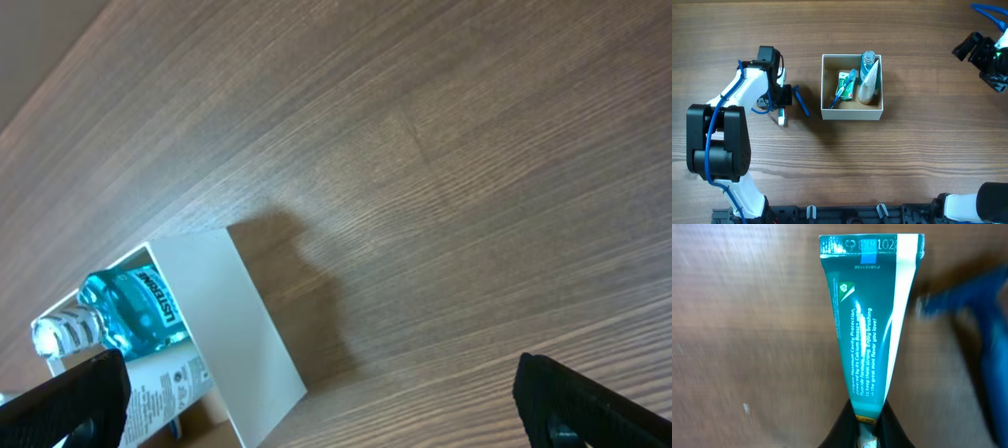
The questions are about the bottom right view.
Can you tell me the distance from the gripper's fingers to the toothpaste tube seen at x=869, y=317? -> approximately 49 mm
